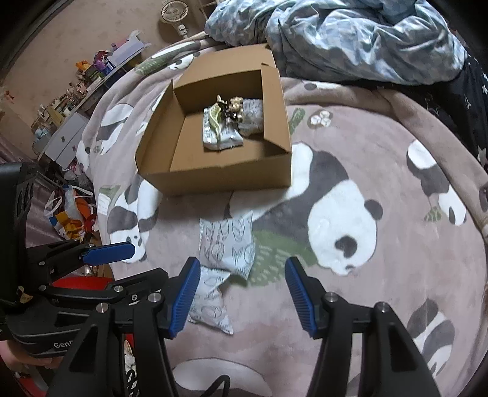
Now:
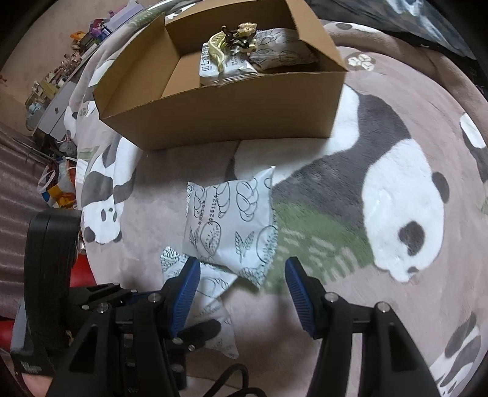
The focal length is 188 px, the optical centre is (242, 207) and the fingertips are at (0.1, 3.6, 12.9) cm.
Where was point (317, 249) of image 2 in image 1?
[280, 256]
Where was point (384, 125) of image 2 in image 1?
[328, 173]
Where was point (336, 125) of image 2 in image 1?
[294, 177]
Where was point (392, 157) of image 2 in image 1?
[332, 195]
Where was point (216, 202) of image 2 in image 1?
[220, 231]
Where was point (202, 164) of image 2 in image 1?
[209, 207]
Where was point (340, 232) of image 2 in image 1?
[293, 246]
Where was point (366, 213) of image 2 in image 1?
[310, 233]
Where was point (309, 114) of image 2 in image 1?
[273, 176]
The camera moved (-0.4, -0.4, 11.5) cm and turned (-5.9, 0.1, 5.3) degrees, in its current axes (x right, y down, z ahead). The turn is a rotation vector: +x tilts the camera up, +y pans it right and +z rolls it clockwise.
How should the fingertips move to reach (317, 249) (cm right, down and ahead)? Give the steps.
Match in image 1: (280, 256)
Lens distortion: small
Corrected for the turn = (280, 256) rotated by (5.9, -0.1, -5.3) degrees = (282, 232)
Parallax in x = 282 - 317 = -35 px
Pixels from centre = 282 - 242 = 40 px
Depth = (focal length * move right - pixels from centre * move ahead) / parallax = (188 * (-0.4) - 40 * 11.5) / (-35) = (-75.2 - 460) / (-35) = -535.2 / (-35) = 15.3 cm
Right of the camera ≈ 6.6 cm
Down from the camera ≈ 3.6 cm
From the fingertips = (right, down, depth) - fingertips = (6.6, 3.6, 15.3) - (0.1, 3.6, 12.9) = (6.5, 0.0, 2.4) cm
Would closing now pinch that exact spot? no
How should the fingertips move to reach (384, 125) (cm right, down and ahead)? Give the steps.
Match in image 1: (328, 173)
Lens distortion: too large to triangulate
Depth by eye ≈ 14.5 cm
Right of the camera ≈ 15.3 cm
Down from the camera ≈ -8.9 cm
From the fingertips = (right, down, depth) - fingertips = (15.3, -8.9, 14.5) - (0.1, 3.6, 12.9) = (15.2, -12.5, 1.6) cm
Would closing now pinch that exact spot? no
